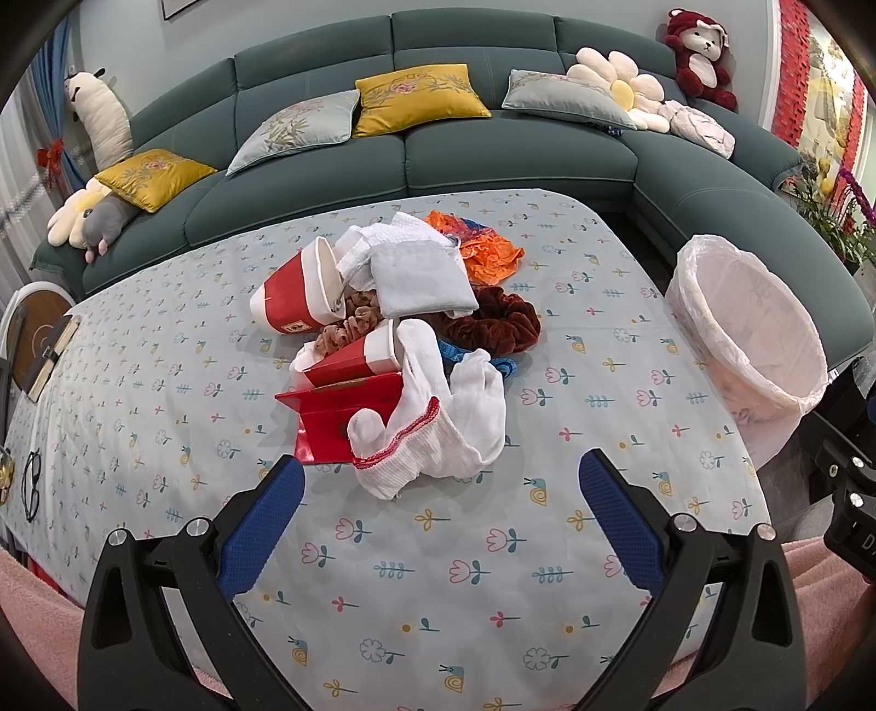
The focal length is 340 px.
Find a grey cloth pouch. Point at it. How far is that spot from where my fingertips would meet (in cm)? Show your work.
Where the fingertips would meet: pixel (438, 443), depth ≈ 13.1 cm
Grey cloth pouch: pixel (418, 277), depth ≈ 25.5 cm
Ahead = object depth − fingertip depth = 25.5 − 13.1 = 12.4 cm
Right of the fingertips ≈ -1.6 cm
Down from the fingertips ≈ -9.5 cm
Distance = √(ahead² + right² + down²) = √(12.4² + (-1.6)² + (-9.5)²) = 15.7 cm
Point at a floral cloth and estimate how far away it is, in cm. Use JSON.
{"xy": [485, 591], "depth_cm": 16.4}
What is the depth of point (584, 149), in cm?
76.6
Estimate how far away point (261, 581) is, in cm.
16.7
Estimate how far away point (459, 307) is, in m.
0.251
